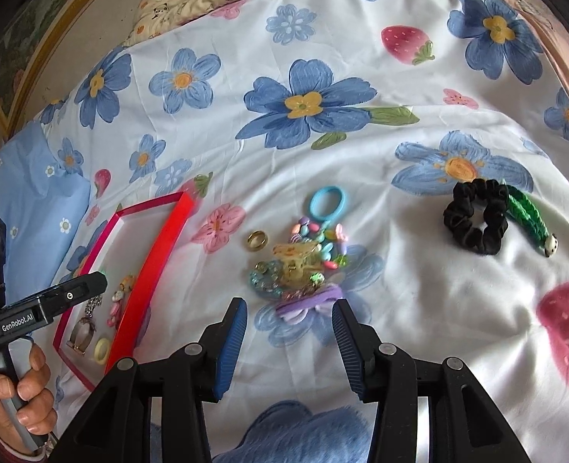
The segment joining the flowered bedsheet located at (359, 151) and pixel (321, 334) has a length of 23 cm.
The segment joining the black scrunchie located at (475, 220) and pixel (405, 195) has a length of 7 cm.
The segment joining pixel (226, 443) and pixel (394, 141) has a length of 36 cm.
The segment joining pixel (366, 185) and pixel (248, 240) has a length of 14 cm.
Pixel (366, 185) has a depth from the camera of 23 cm.
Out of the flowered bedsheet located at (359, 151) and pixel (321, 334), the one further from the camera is the flowered bedsheet located at (359, 151).
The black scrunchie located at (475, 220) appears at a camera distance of 15 cm.
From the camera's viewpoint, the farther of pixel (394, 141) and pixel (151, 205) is pixel (151, 205).
